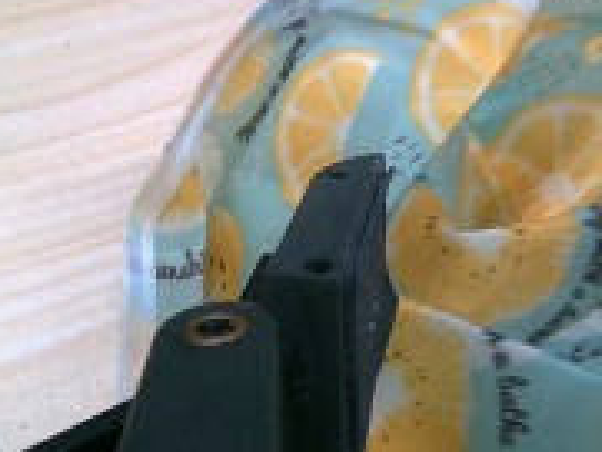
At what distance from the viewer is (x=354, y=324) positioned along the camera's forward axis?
0.083 meters

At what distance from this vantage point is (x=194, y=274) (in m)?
0.143

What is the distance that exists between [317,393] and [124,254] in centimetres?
13.5

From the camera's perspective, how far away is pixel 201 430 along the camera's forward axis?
0.210 feet

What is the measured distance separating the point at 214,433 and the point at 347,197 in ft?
0.141

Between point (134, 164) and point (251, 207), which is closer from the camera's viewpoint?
point (251, 207)

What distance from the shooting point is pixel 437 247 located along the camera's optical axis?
15.4cm

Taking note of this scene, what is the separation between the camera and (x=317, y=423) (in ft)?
0.280

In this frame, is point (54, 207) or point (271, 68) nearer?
point (271, 68)

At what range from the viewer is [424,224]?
15.4 cm

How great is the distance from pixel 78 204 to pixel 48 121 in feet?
0.105

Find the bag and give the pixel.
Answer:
(550, 31)

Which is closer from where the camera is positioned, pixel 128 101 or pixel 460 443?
pixel 460 443

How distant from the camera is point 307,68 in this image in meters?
0.149

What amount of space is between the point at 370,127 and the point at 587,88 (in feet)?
0.185

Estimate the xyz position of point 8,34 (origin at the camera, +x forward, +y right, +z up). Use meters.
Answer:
(0.251, -0.090, 0.061)

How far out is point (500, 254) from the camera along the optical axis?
0.153 m

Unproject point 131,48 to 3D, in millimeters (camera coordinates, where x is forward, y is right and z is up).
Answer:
(250, -53, 58)
